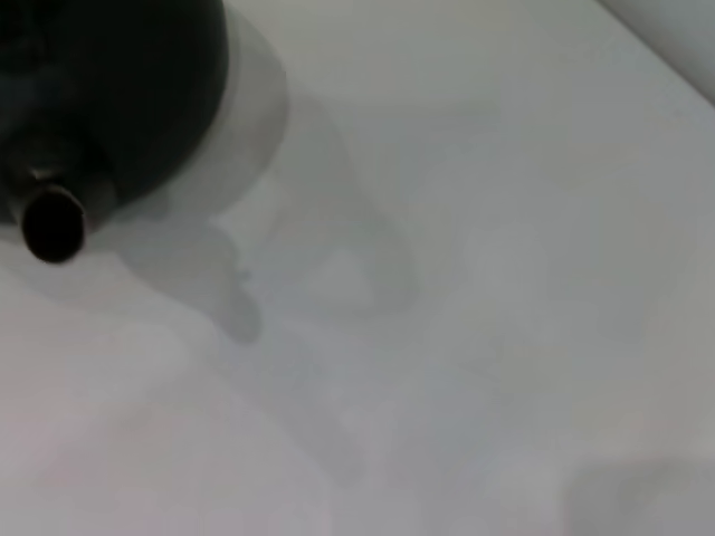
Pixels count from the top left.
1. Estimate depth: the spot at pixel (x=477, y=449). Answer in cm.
21.3 cm
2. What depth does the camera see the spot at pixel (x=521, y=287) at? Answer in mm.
238 mm
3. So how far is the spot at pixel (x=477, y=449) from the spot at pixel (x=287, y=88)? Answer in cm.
15.5 cm
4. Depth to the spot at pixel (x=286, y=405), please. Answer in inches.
8.5 in
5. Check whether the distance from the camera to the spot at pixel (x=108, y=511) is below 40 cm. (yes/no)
yes
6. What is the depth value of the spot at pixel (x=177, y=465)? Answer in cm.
20.6 cm
